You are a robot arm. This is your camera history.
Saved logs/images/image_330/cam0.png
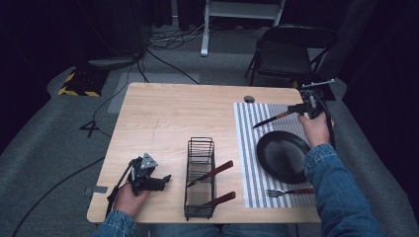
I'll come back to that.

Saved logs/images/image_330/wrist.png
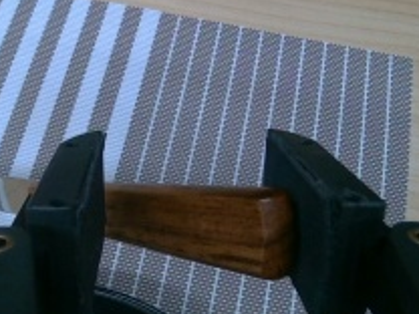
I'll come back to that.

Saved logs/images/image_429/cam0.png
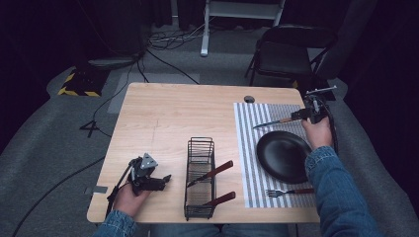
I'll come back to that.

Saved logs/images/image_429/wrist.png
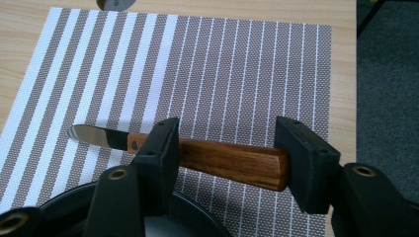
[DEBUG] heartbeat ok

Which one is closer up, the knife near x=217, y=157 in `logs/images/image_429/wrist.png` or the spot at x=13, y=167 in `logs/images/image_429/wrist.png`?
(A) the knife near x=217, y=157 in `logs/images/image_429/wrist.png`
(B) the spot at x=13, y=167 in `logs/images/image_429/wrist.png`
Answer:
(A) the knife near x=217, y=157 in `logs/images/image_429/wrist.png`
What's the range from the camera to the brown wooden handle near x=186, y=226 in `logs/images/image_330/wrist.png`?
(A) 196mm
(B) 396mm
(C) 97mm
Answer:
(C) 97mm
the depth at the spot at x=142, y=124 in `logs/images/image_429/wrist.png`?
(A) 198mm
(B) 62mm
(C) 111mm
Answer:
(A) 198mm
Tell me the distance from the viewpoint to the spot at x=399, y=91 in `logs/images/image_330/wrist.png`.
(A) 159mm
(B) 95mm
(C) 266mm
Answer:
(C) 266mm
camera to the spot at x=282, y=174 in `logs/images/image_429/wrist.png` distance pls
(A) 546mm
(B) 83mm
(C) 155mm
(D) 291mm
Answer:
(B) 83mm
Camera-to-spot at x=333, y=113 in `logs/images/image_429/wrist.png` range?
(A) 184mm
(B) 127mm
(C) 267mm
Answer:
(A) 184mm
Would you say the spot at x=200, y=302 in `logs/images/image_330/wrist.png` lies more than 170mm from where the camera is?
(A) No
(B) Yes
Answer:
(B) Yes
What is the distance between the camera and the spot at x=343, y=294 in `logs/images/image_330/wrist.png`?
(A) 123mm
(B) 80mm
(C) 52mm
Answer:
(B) 80mm
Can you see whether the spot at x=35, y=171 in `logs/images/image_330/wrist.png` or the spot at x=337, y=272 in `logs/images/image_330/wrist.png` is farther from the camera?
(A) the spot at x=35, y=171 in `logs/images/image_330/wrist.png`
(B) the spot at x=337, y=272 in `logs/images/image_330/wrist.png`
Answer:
(A) the spot at x=35, y=171 in `logs/images/image_330/wrist.png`
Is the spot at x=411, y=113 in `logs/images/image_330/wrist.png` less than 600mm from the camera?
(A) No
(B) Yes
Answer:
(B) Yes
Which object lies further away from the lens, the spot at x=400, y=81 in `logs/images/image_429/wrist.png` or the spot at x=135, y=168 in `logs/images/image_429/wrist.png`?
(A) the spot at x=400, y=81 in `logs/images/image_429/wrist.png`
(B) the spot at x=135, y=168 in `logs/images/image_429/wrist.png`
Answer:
(A) the spot at x=400, y=81 in `logs/images/image_429/wrist.png`
